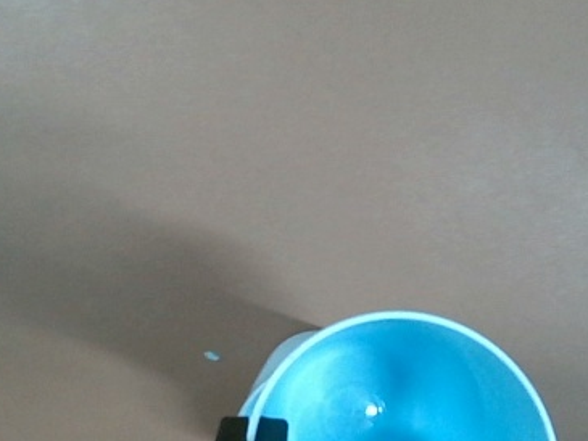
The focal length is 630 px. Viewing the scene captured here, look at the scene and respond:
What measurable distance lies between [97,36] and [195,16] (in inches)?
1.96

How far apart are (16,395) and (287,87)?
0.705ft

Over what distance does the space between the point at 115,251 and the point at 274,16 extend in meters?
0.14

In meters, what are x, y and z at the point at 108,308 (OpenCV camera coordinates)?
(-0.096, 0.046, 0.322)

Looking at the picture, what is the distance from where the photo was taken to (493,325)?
1.057 feet

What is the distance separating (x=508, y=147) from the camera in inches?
12.37

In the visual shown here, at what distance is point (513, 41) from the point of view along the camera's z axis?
31.0 centimetres

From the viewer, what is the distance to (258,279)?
0.32 meters

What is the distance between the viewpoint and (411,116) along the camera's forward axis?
1.028 ft

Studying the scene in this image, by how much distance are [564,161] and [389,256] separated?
0.10 m

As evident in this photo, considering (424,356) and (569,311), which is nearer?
(424,356)

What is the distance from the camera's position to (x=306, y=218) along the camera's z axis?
318 mm

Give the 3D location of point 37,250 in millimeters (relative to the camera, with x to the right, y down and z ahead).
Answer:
(-132, 15, 320)

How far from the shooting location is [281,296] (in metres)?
0.32

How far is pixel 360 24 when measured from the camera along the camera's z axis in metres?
0.31

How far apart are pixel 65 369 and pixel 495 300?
0.747 ft

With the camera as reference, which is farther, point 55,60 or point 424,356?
point 55,60

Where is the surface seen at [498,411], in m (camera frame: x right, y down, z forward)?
(0.054, 0.051, 0.164)

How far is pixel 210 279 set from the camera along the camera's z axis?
1.053 ft

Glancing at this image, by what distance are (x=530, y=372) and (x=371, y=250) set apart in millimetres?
107
